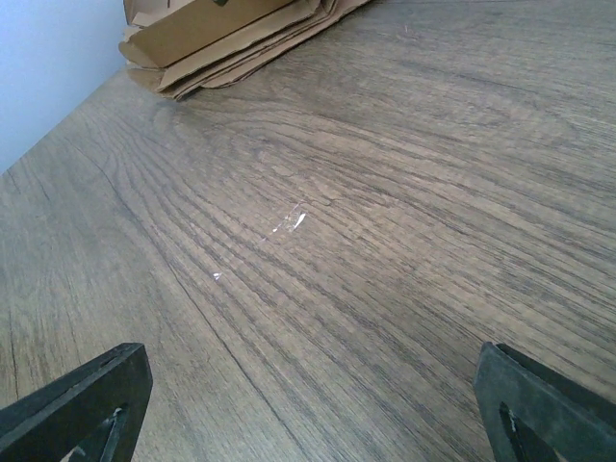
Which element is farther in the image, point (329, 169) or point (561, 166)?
point (329, 169)

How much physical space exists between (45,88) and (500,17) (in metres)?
0.626

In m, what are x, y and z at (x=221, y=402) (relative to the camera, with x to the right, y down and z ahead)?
(-0.043, 0.087, 0.190)

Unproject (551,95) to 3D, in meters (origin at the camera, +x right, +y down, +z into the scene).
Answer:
(0.135, -0.075, 0.205)

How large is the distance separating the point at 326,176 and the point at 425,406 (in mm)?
148

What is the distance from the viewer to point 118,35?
1.978 feet

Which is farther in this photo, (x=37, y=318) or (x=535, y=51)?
(x=37, y=318)

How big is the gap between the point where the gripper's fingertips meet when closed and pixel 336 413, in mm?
83

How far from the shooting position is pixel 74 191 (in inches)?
15.96

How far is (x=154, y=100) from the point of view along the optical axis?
1.456ft

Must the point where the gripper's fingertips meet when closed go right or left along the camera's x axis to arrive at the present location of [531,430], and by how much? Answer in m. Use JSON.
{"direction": "right", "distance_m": 0.042}

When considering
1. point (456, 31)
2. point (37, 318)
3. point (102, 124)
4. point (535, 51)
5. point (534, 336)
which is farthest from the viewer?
point (102, 124)

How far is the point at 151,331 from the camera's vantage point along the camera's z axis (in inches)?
9.42

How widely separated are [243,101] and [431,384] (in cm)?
29.2

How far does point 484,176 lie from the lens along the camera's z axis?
19.6 cm

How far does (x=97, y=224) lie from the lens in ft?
1.124

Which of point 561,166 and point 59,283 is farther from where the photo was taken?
point 59,283

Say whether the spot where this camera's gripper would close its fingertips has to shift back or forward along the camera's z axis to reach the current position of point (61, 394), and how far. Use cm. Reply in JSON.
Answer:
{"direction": "back", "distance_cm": 2.9}

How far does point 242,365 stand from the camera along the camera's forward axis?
197 millimetres

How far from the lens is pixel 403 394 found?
0.156 m

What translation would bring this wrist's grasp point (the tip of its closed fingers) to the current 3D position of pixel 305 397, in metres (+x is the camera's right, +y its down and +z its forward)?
(-0.002, 0.043, 0.078)

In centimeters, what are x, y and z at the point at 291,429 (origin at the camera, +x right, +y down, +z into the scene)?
(-0.7, 8.9, 16.8)

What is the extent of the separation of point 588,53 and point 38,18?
66.5cm

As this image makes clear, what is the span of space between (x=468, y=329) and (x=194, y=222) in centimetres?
20.1

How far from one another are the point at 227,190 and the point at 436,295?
0.175m

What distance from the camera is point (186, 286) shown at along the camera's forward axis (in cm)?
24.8

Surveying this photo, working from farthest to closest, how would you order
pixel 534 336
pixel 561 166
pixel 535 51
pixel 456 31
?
pixel 456 31
pixel 535 51
pixel 561 166
pixel 534 336
